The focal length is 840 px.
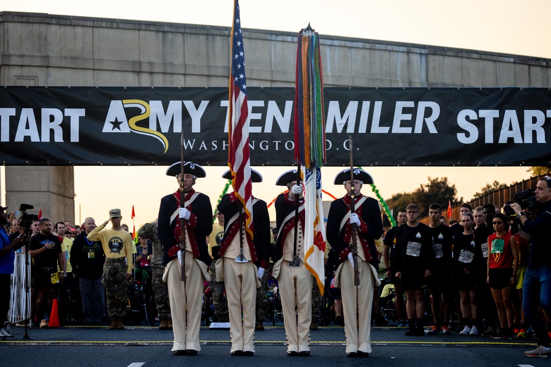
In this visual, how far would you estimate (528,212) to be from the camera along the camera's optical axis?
11296mm

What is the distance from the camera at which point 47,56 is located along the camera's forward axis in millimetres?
22759

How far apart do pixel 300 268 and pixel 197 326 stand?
1.40 m

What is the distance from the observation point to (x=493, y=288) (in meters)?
12.5

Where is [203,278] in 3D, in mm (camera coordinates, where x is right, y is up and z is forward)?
(-872, -1150, 10166)

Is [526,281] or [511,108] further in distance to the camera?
[511,108]

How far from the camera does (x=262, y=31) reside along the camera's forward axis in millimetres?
23887

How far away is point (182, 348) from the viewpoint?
9.68 metres

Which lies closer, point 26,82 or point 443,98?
point 443,98

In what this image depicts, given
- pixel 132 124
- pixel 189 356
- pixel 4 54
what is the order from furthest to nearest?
pixel 4 54
pixel 132 124
pixel 189 356

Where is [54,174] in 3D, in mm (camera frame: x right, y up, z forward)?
(-6008, 253, 22773)

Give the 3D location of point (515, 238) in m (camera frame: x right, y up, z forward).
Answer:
(3.46, -0.80, 12.07)

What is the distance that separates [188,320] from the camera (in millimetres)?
9784

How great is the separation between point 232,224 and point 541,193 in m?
3.67

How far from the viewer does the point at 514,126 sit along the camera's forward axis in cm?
1436

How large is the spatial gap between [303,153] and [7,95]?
20.9 feet

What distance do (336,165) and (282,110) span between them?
1322 millimetres

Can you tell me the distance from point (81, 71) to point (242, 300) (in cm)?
1450

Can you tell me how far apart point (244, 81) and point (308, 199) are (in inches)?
80.3

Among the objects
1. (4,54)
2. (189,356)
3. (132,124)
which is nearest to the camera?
(189,356)

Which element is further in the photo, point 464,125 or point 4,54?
point 4,54

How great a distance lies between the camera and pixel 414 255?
13.4 meters

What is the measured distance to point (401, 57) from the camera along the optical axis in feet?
84.4
